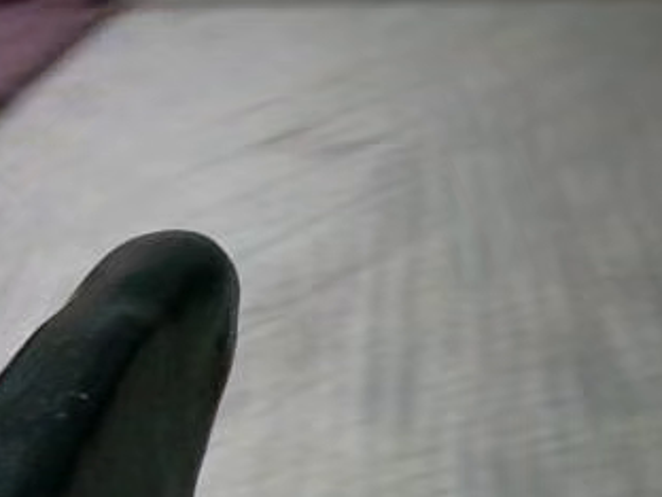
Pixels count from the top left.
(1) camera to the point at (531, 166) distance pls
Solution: Approximately 94.9 cm
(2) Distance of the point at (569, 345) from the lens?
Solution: Approximately 69.2 cm
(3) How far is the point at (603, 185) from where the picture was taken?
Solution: Approximately 90.1 cm
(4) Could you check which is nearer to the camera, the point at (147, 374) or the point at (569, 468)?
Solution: The point at (147, 374)
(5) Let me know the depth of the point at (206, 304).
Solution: Approximately 9.6 cm
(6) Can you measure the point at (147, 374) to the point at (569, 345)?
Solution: Approximately 65.5 cm
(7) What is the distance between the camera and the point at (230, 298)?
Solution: Approximately 10.6 cm
